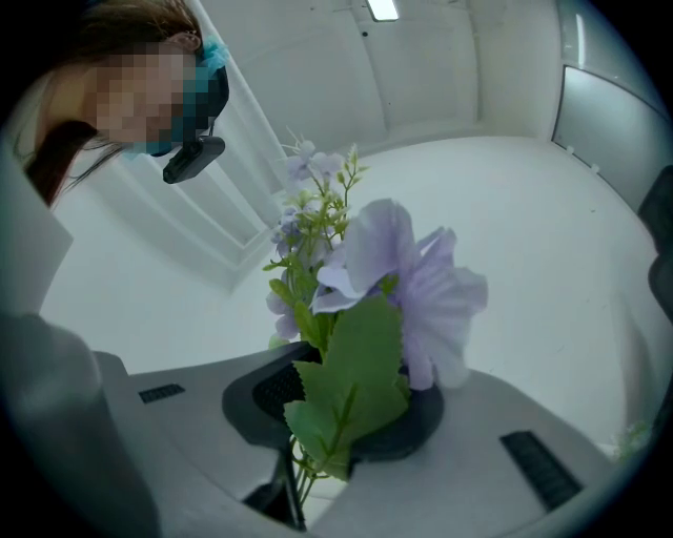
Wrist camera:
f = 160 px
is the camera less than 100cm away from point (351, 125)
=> No
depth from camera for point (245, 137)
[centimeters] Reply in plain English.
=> Point (245, 137) appears at a camera distance of 68.1cm.
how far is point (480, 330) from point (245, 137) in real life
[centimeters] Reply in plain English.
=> Point (245, 137) and point (480, 330) sit about 135.1cm from each other.
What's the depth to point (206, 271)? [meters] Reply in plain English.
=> From where the picture was taken, point (206, 271) is about 0.681m away.
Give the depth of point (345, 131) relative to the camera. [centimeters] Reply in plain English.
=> Looking through the camera, point (345, 131) is about 140.2cm away.
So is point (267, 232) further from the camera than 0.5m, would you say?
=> Yes
